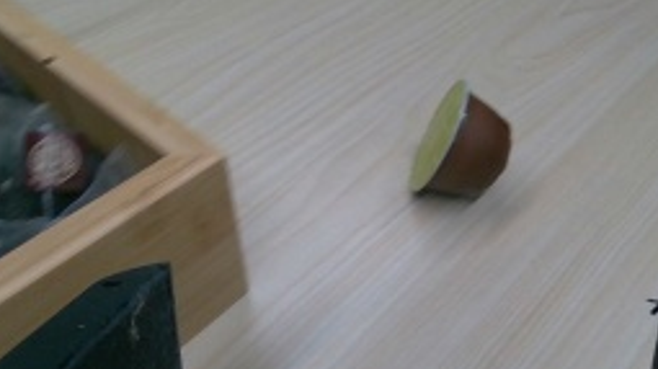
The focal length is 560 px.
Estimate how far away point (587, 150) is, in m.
0.296
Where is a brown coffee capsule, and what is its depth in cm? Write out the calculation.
Location: (463, 153)
Edge pixels: (443, 192), (487, 104)
Size in the image = √((487 − 443)² + (192 − 104)²) = 98 px
Real size ≈ 4.2 cm
Distance from the camera = focal length × real size ÷ size in the image = 560 × 4.2 ÷ 98 = 24.0 cm
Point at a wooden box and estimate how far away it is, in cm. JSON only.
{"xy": [163, 218], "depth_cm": 16.4}
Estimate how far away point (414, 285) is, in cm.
23.6
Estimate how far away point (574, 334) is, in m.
0.227
